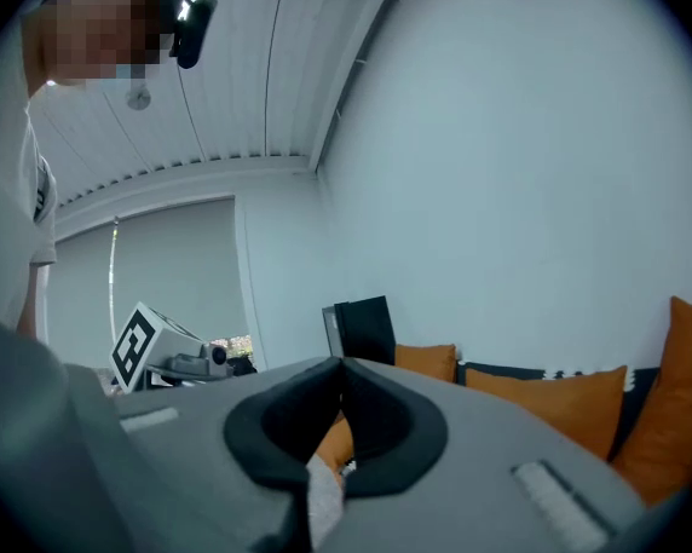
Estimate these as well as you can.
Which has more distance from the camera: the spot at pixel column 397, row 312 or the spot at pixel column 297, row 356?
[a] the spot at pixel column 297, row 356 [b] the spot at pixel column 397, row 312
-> a
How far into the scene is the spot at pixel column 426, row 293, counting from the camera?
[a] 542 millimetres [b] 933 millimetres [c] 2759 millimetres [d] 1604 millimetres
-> b
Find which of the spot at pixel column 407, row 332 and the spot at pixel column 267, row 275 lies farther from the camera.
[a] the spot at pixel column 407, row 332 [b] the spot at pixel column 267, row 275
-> b
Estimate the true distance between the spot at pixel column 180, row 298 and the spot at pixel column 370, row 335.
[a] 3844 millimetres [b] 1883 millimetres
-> b
